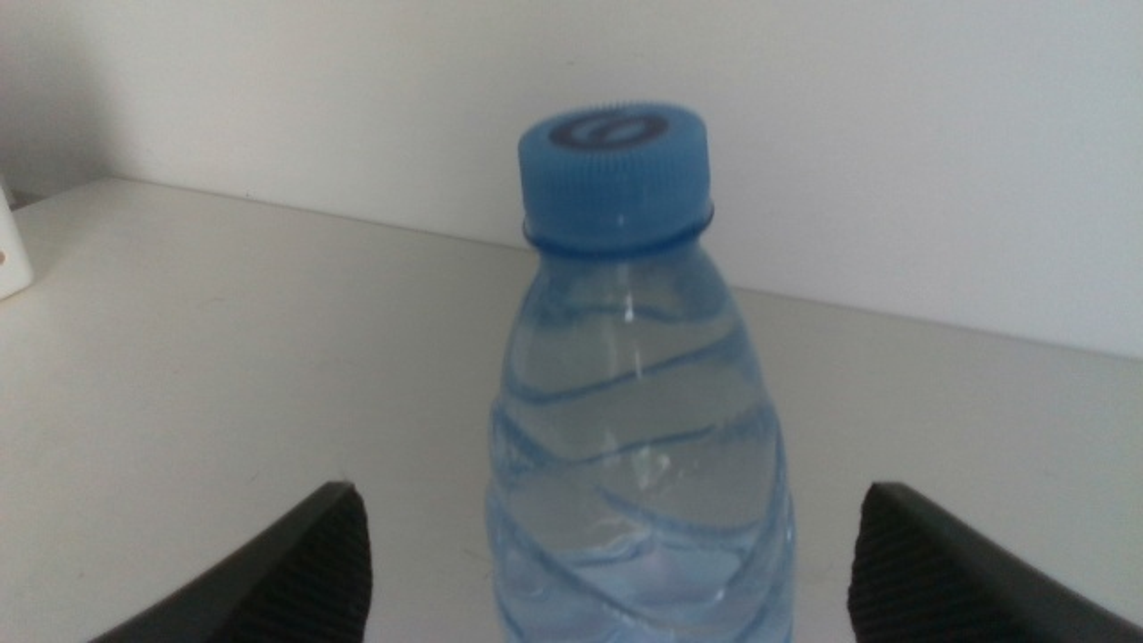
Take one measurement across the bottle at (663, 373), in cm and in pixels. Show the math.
Physical size: about 11.5 cm
Endpoints: (502, 373), (759, 373)
Size in the image = 759 - 502 = 257 px
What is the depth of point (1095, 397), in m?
0.315
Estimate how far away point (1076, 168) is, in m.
0.306
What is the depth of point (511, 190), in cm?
45.6
